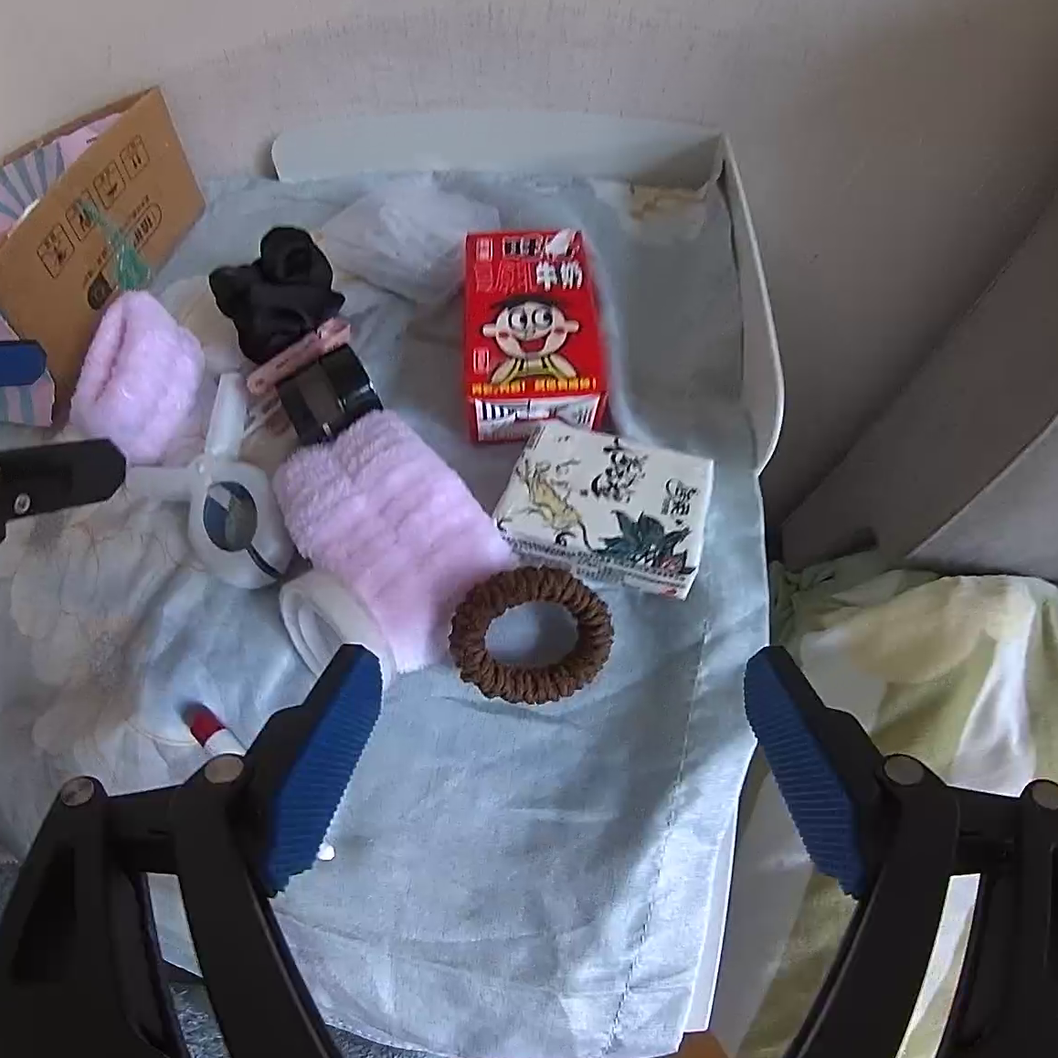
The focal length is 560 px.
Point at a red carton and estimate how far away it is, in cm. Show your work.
Position in the image: (531, 313)
Edges: (464, 339), (599, 327)
Size in pixels = sqrt((599 - 464)**2 + (339 - 327)**2) = 136 px
Real size ~ 4.9 cm
Depth = focal length * real size / size in pixels = 560 * 4.9 / 136 = 20.2 cm
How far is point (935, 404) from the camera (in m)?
0.345
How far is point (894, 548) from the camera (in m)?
0.399
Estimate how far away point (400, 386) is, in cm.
22.2
